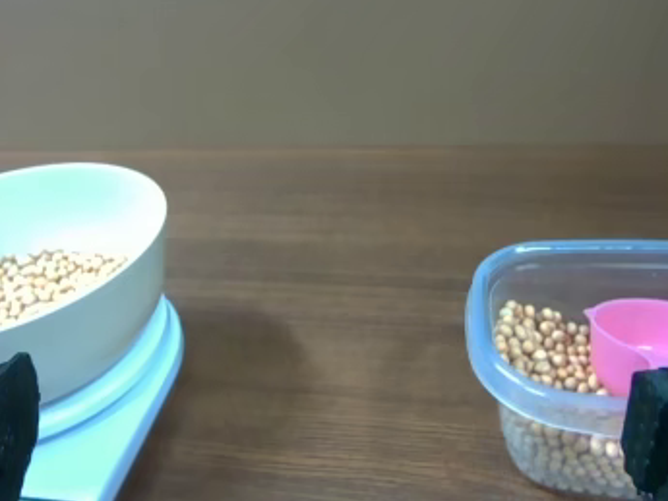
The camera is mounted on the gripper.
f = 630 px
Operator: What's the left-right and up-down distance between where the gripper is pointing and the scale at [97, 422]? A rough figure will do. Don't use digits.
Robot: Twelve centimetres left, seventeen centimetres down
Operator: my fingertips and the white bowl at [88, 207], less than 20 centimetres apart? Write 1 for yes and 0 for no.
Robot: 0
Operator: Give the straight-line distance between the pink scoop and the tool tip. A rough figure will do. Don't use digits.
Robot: Twenty-seven centimetres
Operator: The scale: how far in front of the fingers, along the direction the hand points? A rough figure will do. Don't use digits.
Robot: Fifteen centimetres
